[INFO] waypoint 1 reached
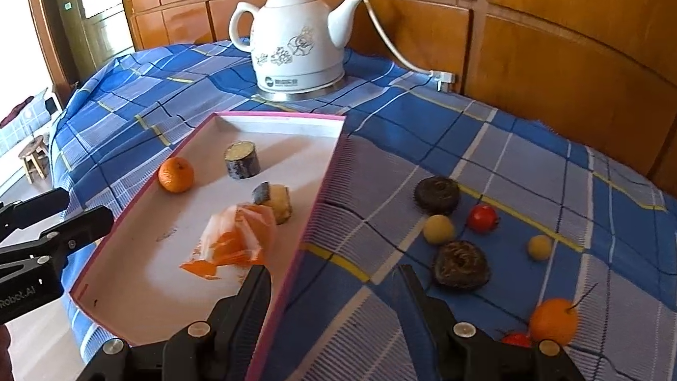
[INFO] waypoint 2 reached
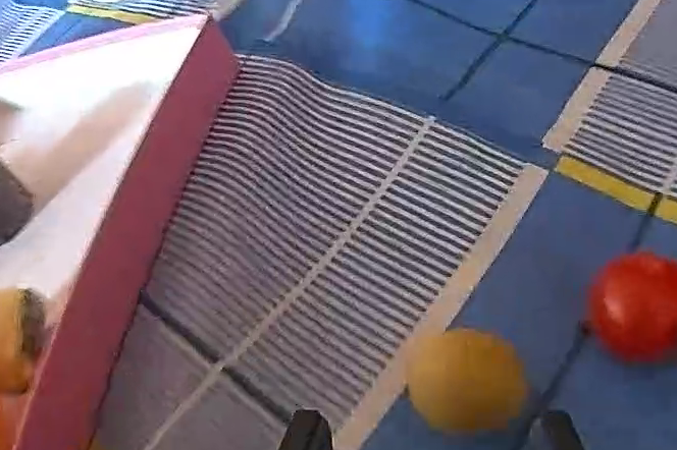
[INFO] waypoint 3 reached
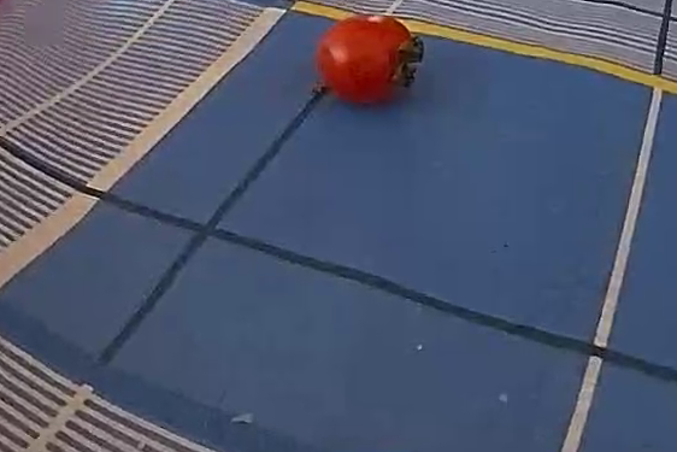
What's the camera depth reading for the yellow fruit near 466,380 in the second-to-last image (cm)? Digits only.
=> 14.1
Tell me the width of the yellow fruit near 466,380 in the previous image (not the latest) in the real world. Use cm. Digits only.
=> 2.9
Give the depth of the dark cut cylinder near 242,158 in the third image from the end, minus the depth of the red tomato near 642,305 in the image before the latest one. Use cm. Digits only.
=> 16.0
